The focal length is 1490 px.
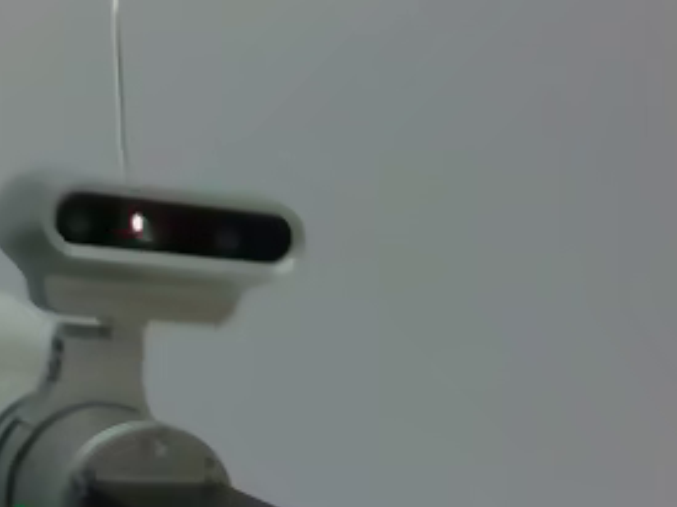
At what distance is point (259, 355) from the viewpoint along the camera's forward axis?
2.941ft

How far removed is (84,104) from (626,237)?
13.77 inches

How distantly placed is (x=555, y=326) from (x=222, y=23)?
279mm

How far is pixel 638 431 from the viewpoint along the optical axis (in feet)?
3.135

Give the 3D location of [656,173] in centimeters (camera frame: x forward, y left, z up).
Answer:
(96.3, -20.0, 5.1)

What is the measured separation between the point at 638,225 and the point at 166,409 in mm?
322

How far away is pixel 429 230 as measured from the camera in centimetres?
92.5

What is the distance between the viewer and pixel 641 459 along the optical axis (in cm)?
95.5

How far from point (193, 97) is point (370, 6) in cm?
12.5

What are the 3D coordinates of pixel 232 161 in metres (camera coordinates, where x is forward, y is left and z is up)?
(0.896, 0.064, 0.056)

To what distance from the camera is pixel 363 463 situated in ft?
2.990

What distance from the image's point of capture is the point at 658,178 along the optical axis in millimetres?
964

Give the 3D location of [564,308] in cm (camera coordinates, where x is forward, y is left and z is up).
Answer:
(94.6, -14.1, -3.5)

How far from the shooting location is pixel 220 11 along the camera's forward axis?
89.7cm

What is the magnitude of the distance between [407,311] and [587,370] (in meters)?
0.122

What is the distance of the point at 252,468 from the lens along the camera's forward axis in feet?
2.933

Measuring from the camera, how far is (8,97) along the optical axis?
33.98 inches

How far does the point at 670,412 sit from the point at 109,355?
543 millimetres
